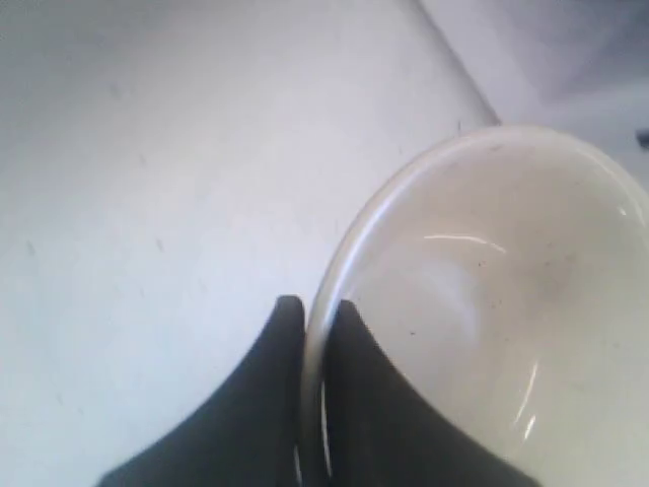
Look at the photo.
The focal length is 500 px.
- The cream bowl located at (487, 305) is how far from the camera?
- 0.160 m
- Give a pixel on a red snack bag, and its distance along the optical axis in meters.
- Not in view
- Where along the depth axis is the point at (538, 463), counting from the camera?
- 0.150 m
